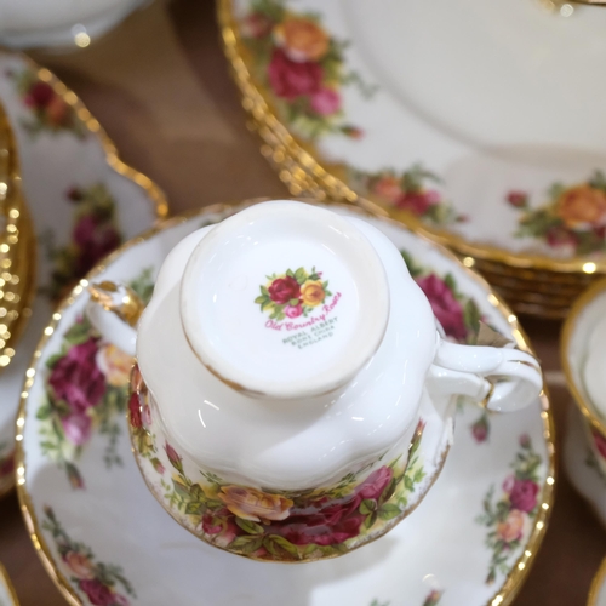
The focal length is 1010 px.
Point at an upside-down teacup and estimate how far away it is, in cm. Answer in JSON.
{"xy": [295, 383], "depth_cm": 29.7}
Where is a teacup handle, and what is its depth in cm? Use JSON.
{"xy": [486, 375], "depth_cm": 34.4}
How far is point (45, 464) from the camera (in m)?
0.412
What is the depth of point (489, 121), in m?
0.496
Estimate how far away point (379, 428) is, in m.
0.318
